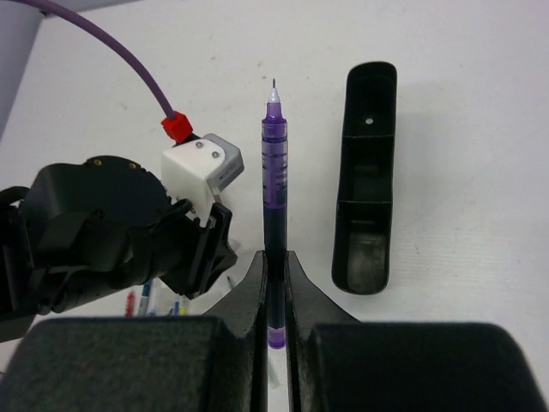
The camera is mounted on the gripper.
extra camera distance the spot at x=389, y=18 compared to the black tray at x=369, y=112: 8 cm
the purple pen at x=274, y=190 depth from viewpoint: 13 cm
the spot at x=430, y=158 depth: 41 cm
